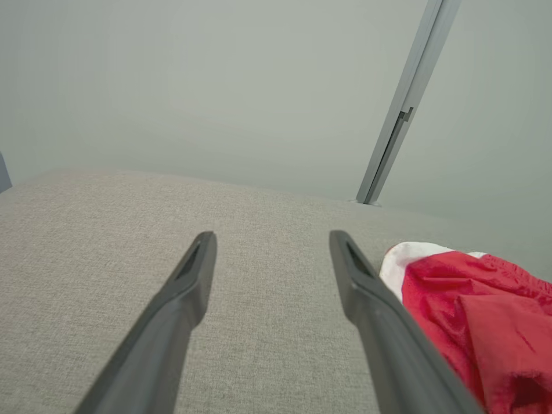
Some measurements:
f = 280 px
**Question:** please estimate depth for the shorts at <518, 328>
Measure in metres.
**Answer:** Estimated at 0.201 metres.

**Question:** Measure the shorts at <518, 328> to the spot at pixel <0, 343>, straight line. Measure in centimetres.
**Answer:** About 37.3 centimetres, straight-line.

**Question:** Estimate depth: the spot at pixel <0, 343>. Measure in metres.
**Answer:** Close to 0.187 metres.

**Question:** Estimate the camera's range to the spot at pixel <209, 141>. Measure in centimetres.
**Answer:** Roughly 70.1 centimetres.

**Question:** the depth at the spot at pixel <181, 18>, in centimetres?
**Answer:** 57.5 centimetres.

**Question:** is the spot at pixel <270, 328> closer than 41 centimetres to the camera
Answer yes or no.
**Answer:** yes

